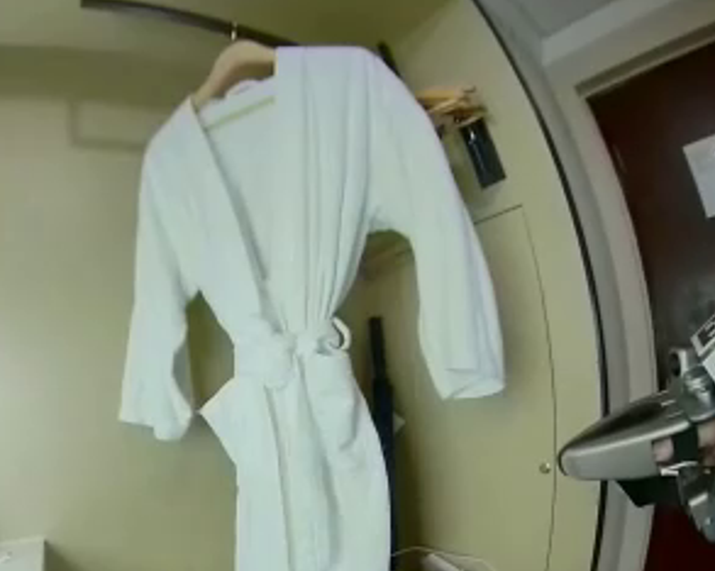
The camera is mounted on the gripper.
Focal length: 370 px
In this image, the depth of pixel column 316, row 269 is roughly 52.4 cm.
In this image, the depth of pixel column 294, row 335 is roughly 49.9 cm.
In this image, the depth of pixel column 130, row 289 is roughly 62.9 cm.
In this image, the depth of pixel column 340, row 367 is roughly 47.5 cm.
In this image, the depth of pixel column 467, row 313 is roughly 43.5 cm.
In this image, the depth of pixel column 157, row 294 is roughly 59.3 cm.
